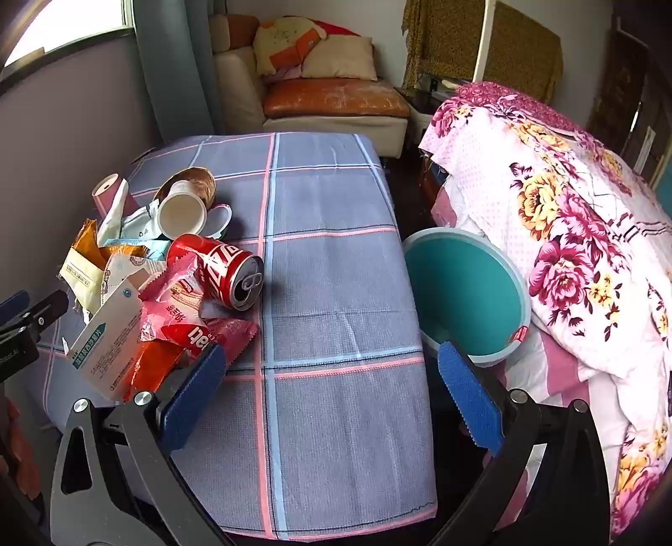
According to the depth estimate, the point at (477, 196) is 48.4 centimeters from the camera.
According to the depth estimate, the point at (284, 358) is 22.0 centimeters from the camera.
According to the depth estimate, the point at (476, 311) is 45.2 centimeters from the camera.
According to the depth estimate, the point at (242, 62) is 73.1 centimeters from the camera.
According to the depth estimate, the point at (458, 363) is 8.9 centimeters from the camera.
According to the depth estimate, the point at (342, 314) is 24.6 centimeters from the camera.
